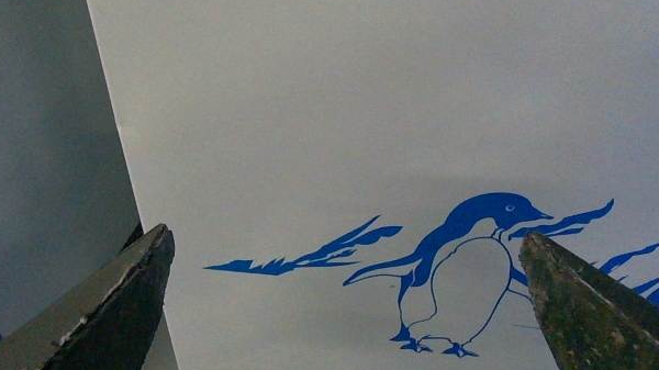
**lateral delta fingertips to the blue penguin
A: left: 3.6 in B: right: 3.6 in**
B

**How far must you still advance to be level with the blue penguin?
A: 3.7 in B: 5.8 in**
A

